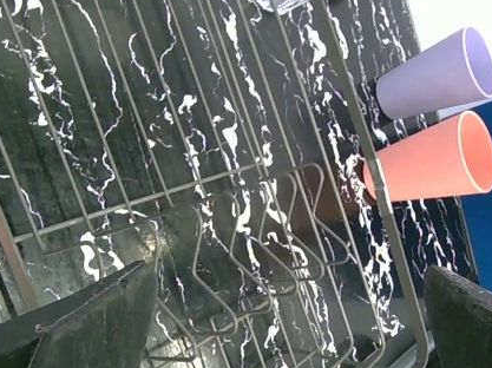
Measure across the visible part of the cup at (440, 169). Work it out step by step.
Physical size ≈ 7.4 cm
Opposite edges: (429, 127), (448, 195)
Apparent size = √((448 − 429)² + (195 − 127)²) = 71 px
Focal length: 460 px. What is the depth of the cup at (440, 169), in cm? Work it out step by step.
Depth = focal length × physical size ÷ apparent size = 460 × 7.4 ÷ 71 = 47.9 cm
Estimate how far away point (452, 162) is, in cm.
45.6
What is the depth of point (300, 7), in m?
0.513
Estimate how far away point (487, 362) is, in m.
0.102
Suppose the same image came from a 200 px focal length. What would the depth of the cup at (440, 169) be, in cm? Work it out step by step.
Depth = focal length × physical size ÷ apparent size = 200 × 7.4 ÷ 71 = 20.8 cm
